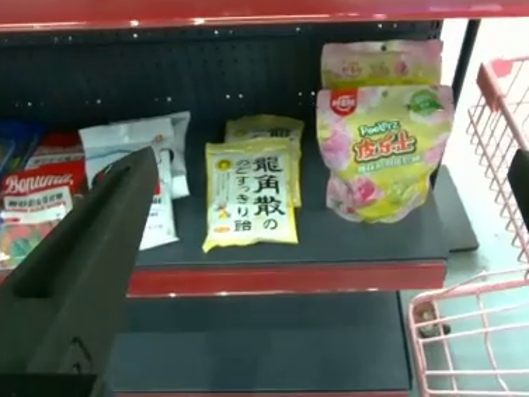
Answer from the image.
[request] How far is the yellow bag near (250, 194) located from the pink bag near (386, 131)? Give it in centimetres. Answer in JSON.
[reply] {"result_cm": 21.8}
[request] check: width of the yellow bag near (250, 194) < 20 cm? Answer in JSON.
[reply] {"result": true}
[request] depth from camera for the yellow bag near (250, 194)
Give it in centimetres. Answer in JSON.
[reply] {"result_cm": 67.7}
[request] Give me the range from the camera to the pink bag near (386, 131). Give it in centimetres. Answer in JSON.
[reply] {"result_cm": 58.6}
